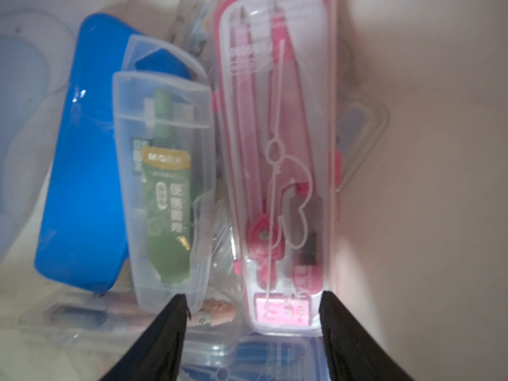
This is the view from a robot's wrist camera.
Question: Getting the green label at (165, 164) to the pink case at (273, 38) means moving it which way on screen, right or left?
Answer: right

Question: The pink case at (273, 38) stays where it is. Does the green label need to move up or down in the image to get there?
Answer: up

